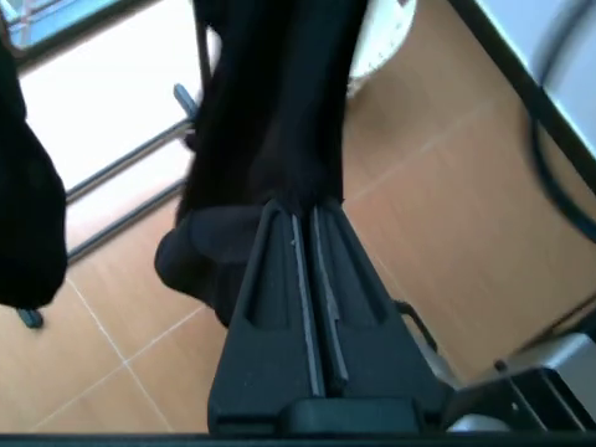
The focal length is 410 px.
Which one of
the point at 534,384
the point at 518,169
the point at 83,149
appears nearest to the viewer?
the point at 534,384

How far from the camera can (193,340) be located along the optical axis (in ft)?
3.884

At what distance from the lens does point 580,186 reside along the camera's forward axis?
147.8 centimetres

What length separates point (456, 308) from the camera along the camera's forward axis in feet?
4.413

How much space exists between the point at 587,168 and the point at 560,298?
453 millimetres

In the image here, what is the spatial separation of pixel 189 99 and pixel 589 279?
58.85 inches

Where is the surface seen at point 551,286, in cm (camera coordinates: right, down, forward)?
(86.5, 21.4, 144.4)

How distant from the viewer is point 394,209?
1356 mm

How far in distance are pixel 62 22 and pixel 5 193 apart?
0.929 meters

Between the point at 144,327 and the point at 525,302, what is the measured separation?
48.73 inches

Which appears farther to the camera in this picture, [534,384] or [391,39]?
[391,39]

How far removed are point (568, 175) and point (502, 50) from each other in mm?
496

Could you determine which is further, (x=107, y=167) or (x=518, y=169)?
(x=518, y=169)

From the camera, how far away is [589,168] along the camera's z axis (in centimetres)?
143.4

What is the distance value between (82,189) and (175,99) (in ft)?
1.280

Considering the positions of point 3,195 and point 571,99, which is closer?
point 3,195

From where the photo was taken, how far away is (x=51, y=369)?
109.2 centimetres

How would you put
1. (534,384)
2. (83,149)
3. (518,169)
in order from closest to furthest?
1. (534,384)
2. (83,149)
3. (518,169)

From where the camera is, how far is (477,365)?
1.335m

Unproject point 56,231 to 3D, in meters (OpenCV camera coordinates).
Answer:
(-0.342, 0.011, 0.549)

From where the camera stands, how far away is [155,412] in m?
1.140

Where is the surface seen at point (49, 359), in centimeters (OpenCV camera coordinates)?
(-70.5, 38.5, 109.4)

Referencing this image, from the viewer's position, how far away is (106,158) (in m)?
1.167
